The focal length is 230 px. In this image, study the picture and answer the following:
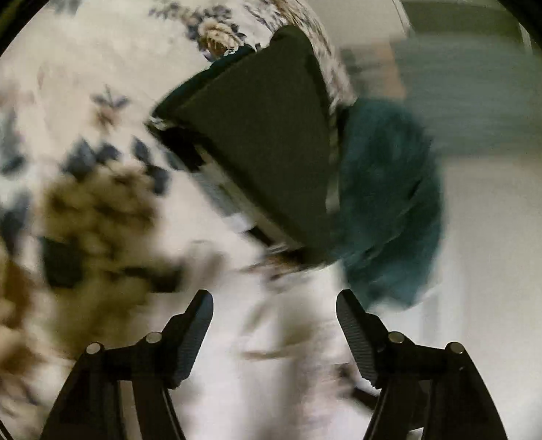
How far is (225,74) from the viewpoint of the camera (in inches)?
5.84

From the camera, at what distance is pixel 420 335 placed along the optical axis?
0.687m

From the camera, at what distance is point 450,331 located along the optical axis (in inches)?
24.72

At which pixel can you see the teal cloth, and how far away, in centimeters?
(388, 203), 55.5 centimeters

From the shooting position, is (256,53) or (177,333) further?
(256,53)

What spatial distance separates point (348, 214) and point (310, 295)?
24.8 cm

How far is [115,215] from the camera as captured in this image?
0.136 meters

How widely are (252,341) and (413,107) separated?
1.426 metres

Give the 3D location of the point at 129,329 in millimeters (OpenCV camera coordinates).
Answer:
(-108, 82, 130)

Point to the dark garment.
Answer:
(257, 142)

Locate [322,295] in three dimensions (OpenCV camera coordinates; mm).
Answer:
(107, 157, 439)

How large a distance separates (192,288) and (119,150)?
13.5 centimetres

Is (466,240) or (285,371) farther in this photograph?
(466,240)

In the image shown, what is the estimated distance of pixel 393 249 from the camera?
25.19 inches

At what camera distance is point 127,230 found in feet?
0.473

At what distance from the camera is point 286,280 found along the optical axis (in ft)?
1.060

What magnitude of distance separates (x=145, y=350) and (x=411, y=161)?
2.470 ft

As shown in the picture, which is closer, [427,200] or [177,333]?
[177,333]

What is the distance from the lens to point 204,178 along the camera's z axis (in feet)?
0.682
